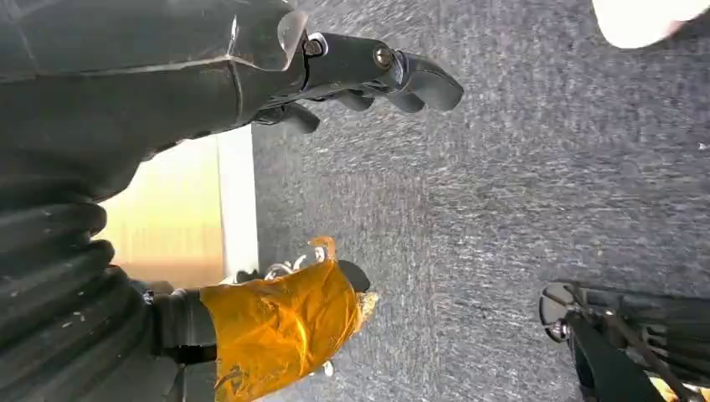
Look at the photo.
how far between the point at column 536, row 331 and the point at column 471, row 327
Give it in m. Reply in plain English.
I get 0.107 metres.
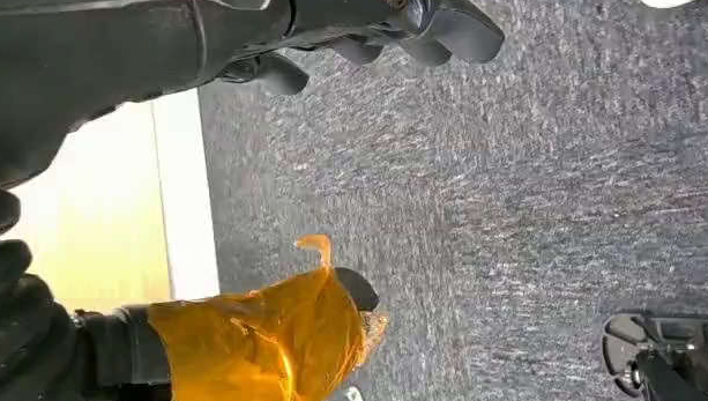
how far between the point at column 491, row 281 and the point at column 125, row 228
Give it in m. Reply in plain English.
I get 0.805 metres.
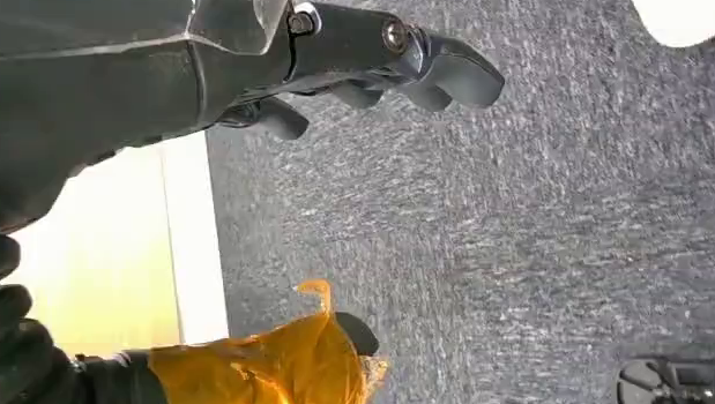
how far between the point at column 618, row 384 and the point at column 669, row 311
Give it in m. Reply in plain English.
I get 0.093 metres.
